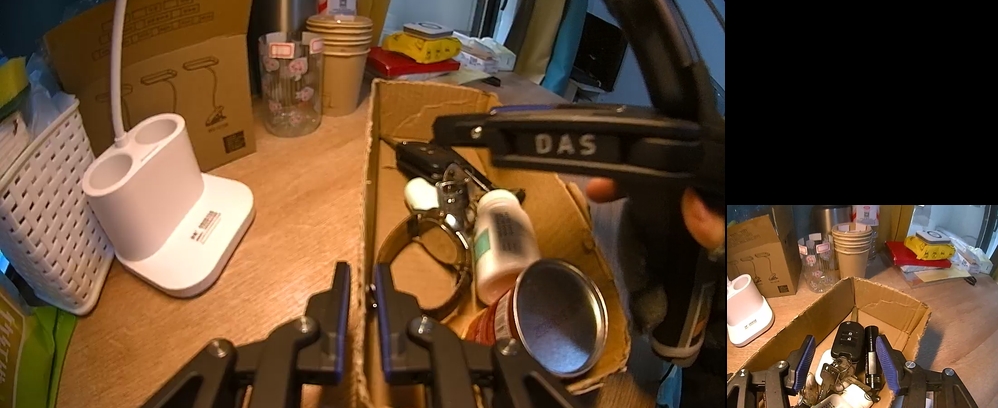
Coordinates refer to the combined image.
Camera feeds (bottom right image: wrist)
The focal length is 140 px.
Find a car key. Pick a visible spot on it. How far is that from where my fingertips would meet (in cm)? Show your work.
Where the fingertips would meet: at (846, 339), depth ≈ 12.9 cm
Car key: at (847, 340), depth ≈ 16.4 cm
Ahead = object depth - fingertip depth = 16.4 - 12.9 = 3.5 cm
Right of the fingertips ≈ 0.2 cm
Down from the fingertips ≈ 1.2 cm
Distance = sqrt(ahead^2 + right^2 + down^2) = sqrt(3.5^2 + 0.2^2 + 1.2^2) = 3.7 cm
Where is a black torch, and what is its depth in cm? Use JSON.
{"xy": [871, 356], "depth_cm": 15.7}
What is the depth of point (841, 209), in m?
0.234
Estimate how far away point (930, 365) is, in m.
0.163
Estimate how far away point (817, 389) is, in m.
0.136
